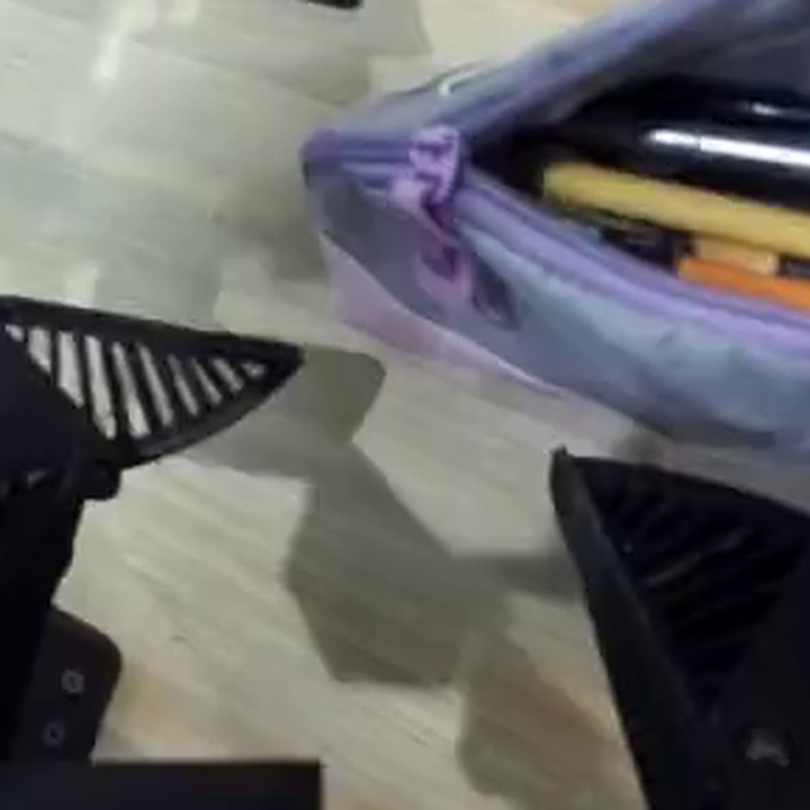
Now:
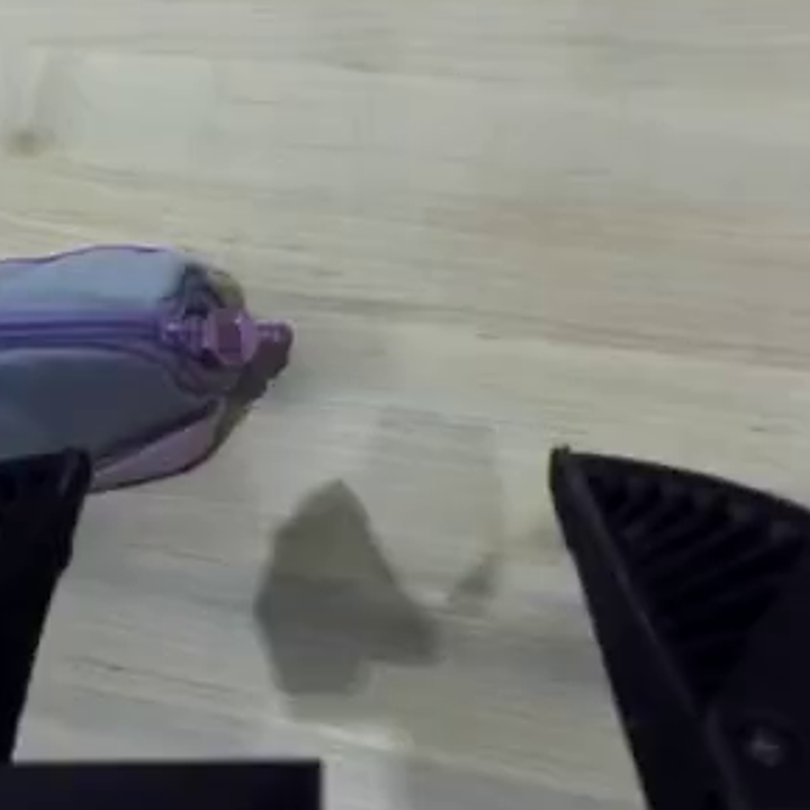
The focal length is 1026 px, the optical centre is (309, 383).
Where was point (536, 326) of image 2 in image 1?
out of view
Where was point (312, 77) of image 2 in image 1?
out of view
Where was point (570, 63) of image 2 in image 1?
out of view
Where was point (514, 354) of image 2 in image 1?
out of view
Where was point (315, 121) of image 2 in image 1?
out of view
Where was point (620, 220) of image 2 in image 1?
out of view
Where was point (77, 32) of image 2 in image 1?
out of view
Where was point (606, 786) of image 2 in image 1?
out of view
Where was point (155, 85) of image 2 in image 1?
out of view
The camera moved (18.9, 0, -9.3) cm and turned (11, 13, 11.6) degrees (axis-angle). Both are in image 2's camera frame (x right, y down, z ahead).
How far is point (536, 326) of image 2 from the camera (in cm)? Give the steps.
Match in image 1: out of view, so can't triangulate
Estimated depth ≈ 35.3 cm
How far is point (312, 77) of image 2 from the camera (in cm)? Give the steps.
Match in image 1: out of view, so can't triangulate
Estimated depth ≈ 38.2 cm
